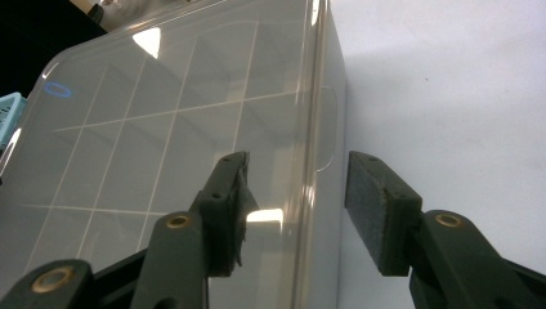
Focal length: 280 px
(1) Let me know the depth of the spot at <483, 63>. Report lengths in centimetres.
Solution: I'd estimate 19.2 centimetres.
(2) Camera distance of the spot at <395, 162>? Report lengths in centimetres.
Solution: Close to 19.5 centimetres.
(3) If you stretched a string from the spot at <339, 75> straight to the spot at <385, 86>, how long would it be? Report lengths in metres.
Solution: Estimated: 0.041 metres.
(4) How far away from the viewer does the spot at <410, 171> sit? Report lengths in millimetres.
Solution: The camera is 189 millimetres from the spot at <410, 171>.
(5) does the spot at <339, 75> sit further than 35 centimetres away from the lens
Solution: no
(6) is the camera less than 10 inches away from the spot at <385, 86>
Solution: yes
